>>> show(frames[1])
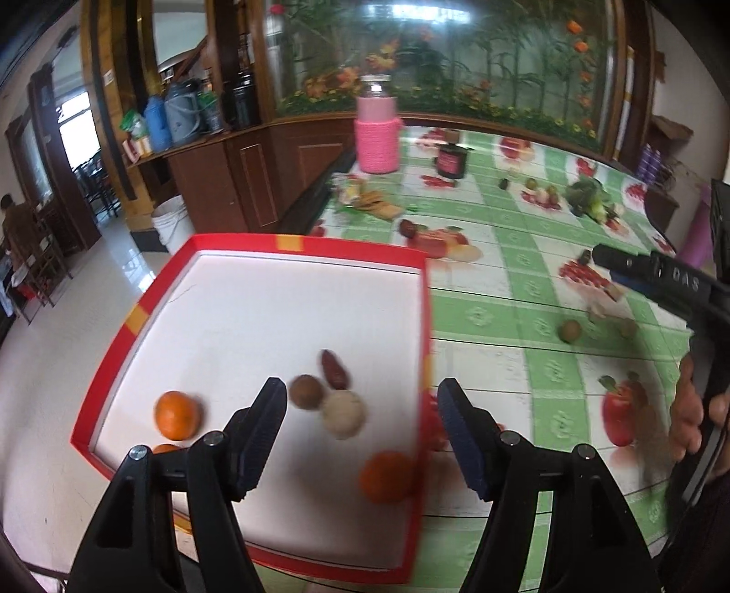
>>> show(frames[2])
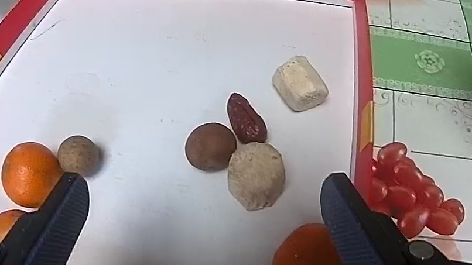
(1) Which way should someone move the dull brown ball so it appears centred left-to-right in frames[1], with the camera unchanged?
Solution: Left
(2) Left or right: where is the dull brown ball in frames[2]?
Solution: Left
